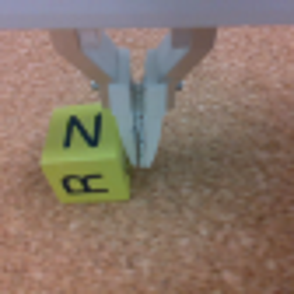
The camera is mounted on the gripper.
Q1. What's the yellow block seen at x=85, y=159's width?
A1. That'd be about 3.8 centimetres.

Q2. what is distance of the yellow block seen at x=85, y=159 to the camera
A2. Around 17.0 centimetres.

